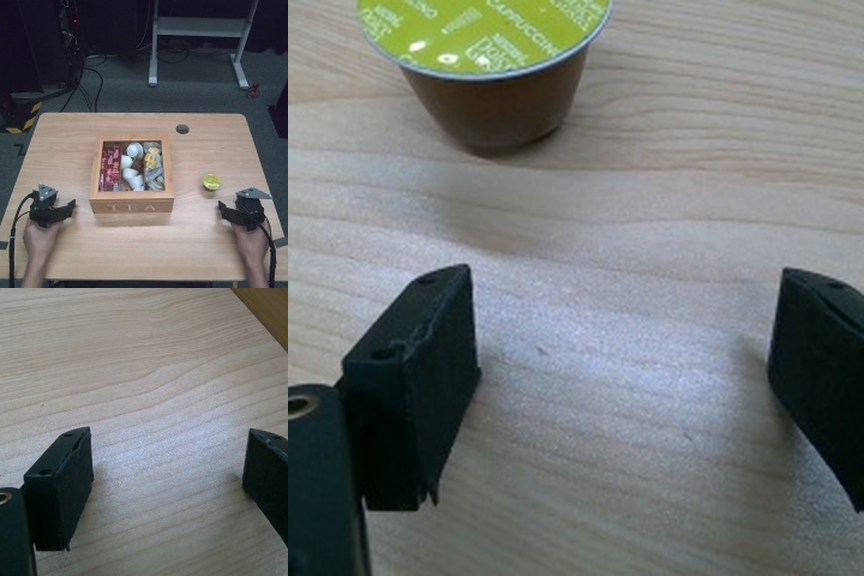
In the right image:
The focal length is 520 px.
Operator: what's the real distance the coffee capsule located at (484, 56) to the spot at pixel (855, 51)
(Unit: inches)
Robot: It's about 4.7in.
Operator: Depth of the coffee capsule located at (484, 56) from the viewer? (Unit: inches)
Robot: That's 3.9in.
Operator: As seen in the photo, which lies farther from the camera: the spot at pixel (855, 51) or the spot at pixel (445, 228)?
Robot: The spot at pixel (855, 51), it's more distant.
